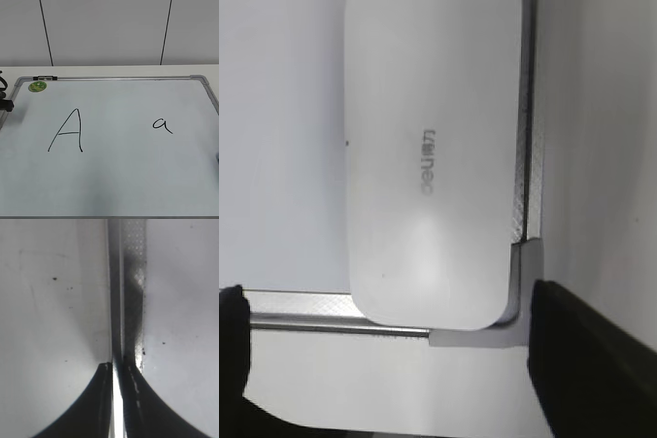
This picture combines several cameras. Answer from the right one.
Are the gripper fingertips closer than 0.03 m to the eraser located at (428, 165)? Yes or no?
no
